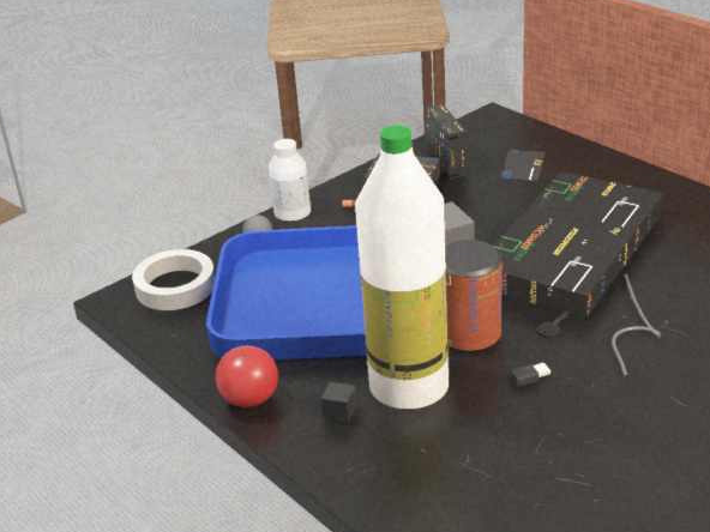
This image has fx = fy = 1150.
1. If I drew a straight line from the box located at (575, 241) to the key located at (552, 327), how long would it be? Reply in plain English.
My estimate is 0.15 meters.
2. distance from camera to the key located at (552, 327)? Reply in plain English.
The depth is 1.34 meters.
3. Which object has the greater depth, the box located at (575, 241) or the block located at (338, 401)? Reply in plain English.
The box is the more distant one.
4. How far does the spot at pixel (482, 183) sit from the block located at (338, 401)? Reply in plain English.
0.53 meters
